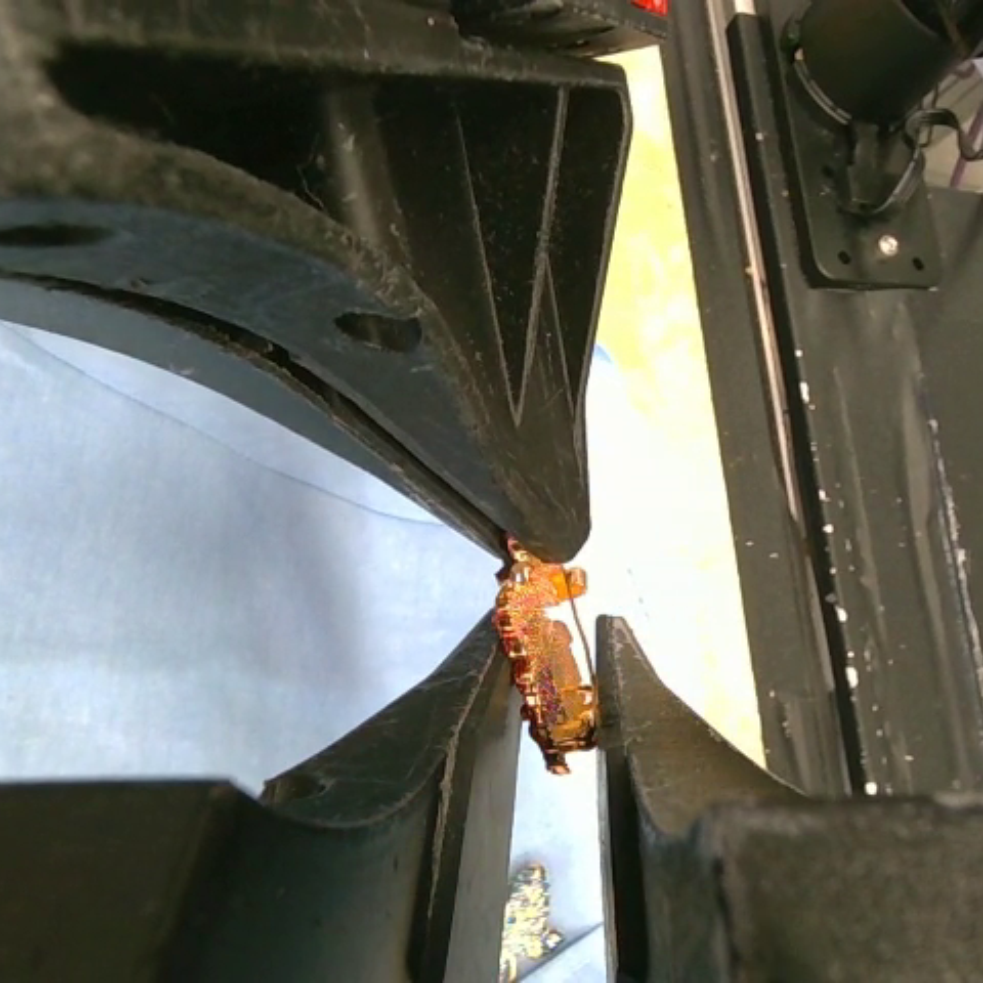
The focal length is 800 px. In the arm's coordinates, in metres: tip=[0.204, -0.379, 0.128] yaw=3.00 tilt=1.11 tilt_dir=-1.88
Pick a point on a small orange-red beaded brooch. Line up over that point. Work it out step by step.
Small orange-red beaded brooch: at (560, 705)
Where the gripper would land: (558, 629)
Error right in the image ≈ -0.006 m
Error up in the image ≈ -0.013 m
Image right, in the arm's axes = (cos(yaw), sin(yaw)) = (cos(3.00), sin(3.00)) = (-0.990, 0.141)
Image up, in the arm's axes = (-sin(yaw), cos(yaw)) = (-0.141, -0.990)
Move = error right × image right + error up × image up = -0.006 × (-0.990, 0.141) + (-0.013) × (-0.141, -0.990) = (0.008, 0.012) m
Goal = tip + move = (0.204, -0.379) + (0.008, 0.012) = (0.212, -0.367) m
Distance to move = √(0.008² + 0.012²) = 0.014 m
Lined up before the move (within 0.02 m)? 0.014 < 0.02, so yes
